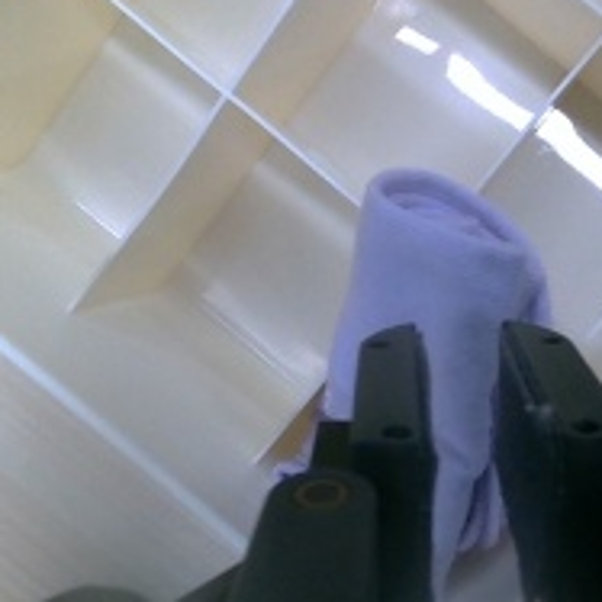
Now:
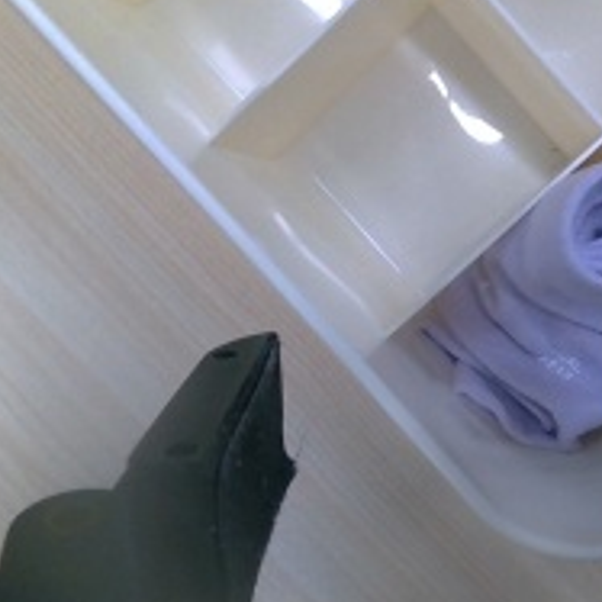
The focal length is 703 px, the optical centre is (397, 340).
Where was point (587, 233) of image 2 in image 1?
moved
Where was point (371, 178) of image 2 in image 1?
[251, 289]
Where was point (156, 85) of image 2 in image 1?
[20, 259]
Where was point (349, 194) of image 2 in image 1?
[233, 306]
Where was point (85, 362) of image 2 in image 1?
[20, 485]
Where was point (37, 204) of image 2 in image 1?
out of view
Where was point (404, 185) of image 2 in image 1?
[280, 291]
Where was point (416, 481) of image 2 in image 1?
hidden
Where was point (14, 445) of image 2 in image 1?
out of view
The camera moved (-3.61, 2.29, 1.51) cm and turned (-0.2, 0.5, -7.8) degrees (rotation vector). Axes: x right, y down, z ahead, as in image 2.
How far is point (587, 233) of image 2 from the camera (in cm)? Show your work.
Same point in image 1: it moved, so can't triangulate
Depth: about 13.6 cm
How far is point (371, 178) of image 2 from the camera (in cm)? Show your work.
Same point in image 1: (251, 289)
Lens distortion: small
Without the rotation = (251, 289) rotated by (0.2, -0.5, 7.8) degrees = (253, 267)
Parallax in x = 253 - 371 = -118 px
Pixels from centre = 253 - 397 = -144 px
Depth = (focal length * move right - pixels from centre * move ahead) / parallax = (703 * (-3.61) - (-144) * 1.51) / (-118) = (-2537.83 - (-217.44)) / (-118) = -2320.39 / (-118) = 19.7 cm
